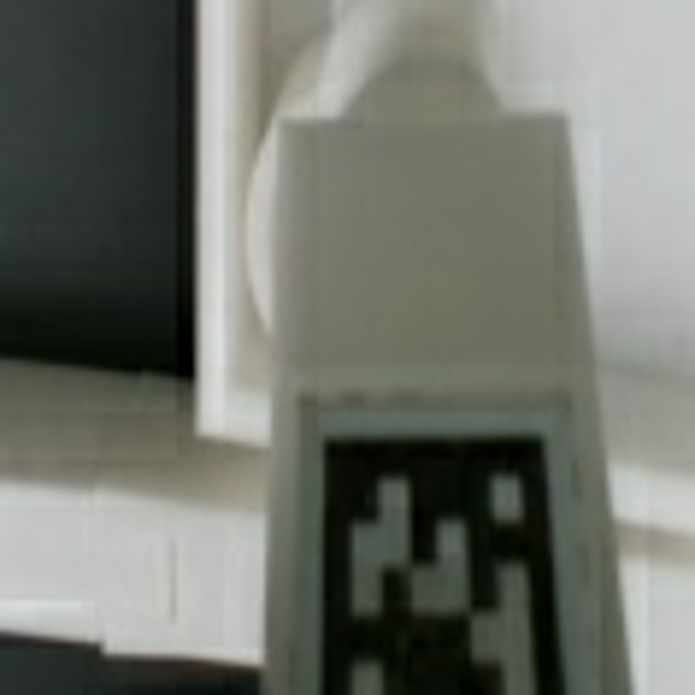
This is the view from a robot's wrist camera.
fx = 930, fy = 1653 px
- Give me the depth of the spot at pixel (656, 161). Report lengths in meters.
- The spot at pixel (656, 161) sits about 0.189m away.
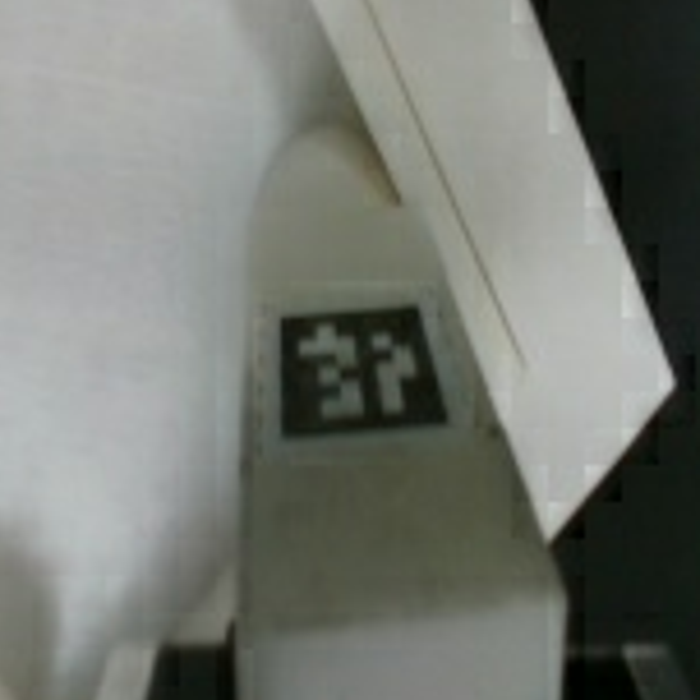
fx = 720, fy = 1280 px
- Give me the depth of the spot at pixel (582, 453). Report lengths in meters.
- The spot at pixel (582, 453) sits about 0.142m away.
